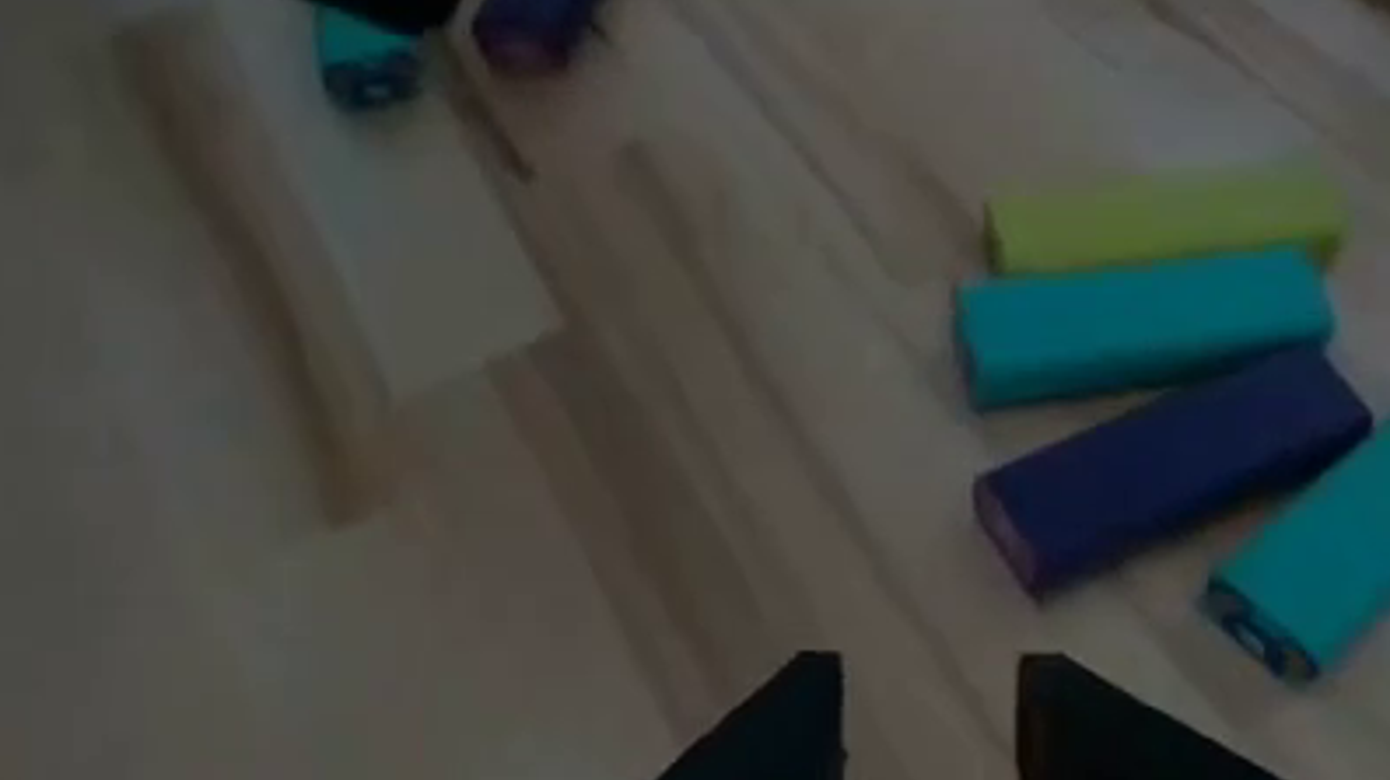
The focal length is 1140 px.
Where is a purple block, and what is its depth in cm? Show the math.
Location: (1248, 431)
Endpoints: (997, 541), (1350, 388)
Span in the image = √((1350 − 997)² + (541 − 388)²) = 385 px
True span ≈ 7.7 cm
Distance = focal length × true span ÷ span in the image = 1140 × 7.7 ÷ 385 = 22.8 cm
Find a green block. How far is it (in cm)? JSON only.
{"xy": [1363, 533], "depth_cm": 20.5}
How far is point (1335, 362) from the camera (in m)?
0.24
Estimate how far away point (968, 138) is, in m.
0.29
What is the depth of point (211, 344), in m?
0.26
